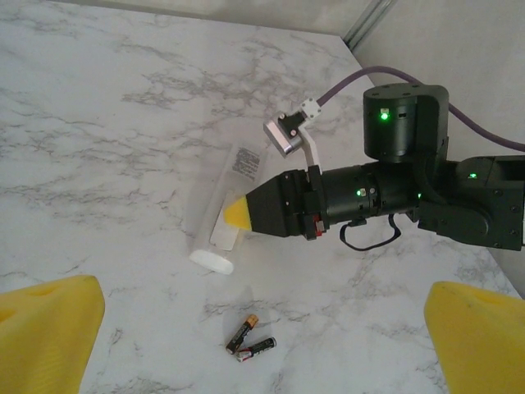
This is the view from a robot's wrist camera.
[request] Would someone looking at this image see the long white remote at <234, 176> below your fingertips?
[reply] no
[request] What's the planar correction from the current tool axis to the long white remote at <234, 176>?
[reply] left 40 millimetres, then down 105 millimetres
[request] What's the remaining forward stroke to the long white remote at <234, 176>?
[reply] 291 millimetres
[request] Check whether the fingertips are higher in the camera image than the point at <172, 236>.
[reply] no
